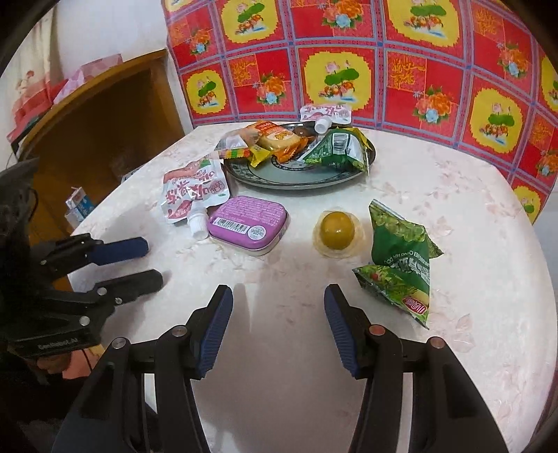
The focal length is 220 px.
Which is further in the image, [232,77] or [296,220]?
[232,77]

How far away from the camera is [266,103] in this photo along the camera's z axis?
14.50 inches

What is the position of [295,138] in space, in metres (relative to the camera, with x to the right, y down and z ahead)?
(0.019, -0.114, 0.238)

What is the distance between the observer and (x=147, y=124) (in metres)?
0.48

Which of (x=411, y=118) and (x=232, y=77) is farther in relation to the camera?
(x=232, y=77)

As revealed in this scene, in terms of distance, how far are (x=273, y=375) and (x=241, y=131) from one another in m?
0.23

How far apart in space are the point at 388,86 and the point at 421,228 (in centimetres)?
28.9

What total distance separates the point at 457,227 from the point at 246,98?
1.388 ft

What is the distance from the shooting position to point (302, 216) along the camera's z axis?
0.18 meters

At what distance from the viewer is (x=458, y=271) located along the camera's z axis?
0.388 ft

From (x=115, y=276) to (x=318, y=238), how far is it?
7.47 inches

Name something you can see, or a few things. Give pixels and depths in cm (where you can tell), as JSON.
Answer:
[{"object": "pale marbled table", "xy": [453, 194], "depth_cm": 17.2}, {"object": "pink-and-white spouted pouch", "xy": [190, 192], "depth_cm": 18.2}, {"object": "purple tin", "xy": [248, 221], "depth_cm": 15.8}, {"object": "green snack bag", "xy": [400, 258], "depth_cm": 10.3}, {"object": "dark round plate", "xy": [296, 177], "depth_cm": 21.3}, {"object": "wooden shelf", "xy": [101, 114]}]

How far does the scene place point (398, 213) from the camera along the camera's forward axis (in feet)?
0.55

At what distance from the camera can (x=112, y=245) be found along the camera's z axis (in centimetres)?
14.4

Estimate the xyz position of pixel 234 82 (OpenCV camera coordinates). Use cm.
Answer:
(-9.1, -31.0, 35.2)

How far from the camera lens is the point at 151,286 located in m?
0.13

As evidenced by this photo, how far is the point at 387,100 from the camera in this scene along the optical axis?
26.8 cm

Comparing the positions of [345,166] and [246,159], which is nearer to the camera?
[345,166]
